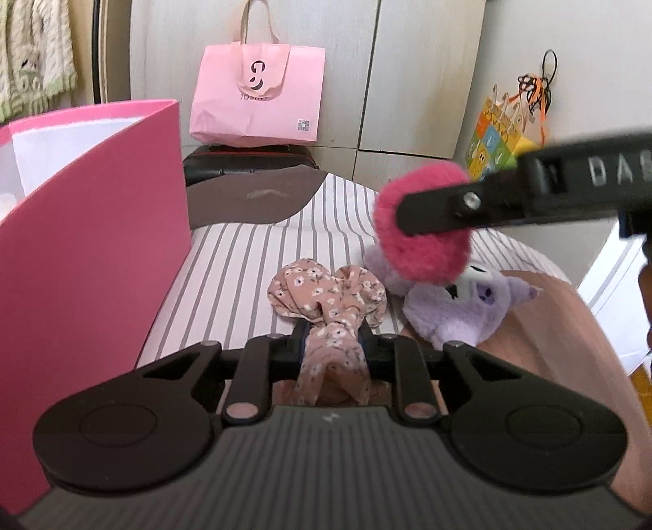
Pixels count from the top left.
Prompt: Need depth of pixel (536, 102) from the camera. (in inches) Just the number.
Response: 19.9

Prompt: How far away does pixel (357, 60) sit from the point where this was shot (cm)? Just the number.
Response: 73.0

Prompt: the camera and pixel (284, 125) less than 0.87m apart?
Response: yes

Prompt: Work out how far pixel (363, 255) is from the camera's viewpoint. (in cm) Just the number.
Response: 23.3

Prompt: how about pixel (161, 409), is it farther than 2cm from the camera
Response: yes

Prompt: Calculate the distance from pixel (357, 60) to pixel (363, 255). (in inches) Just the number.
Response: 28.9

